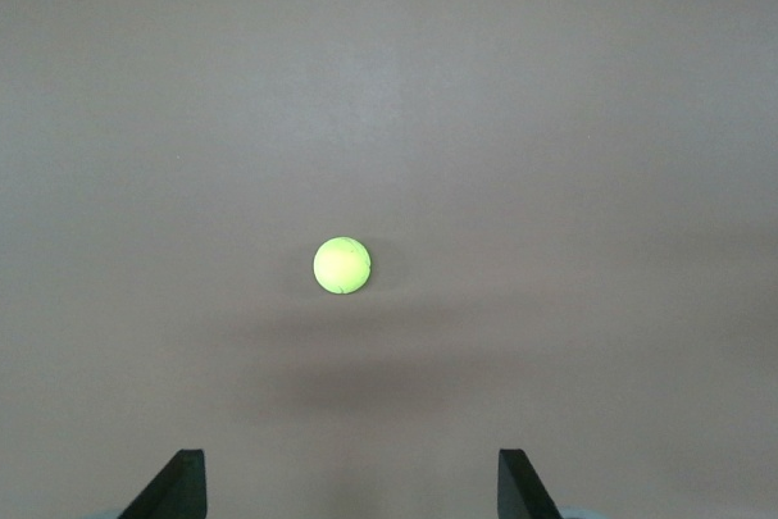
Estimate how far the tennis ball at (x=342, y=260) sits to the left or right of the gripper tips. [centimetres]
Answer: Left 3.8 centimeters.
From this vantage point, how far off is the tennis ball at (x=342, y=260), in centimetres?
Answer: 56.8 centimeters.
What's the vertical misalignment between the gripper heading and the tennis ball at (x=342, y=260), seen in the wrist cam, in centimetres?
Answer: Up 3.7 centimeters.
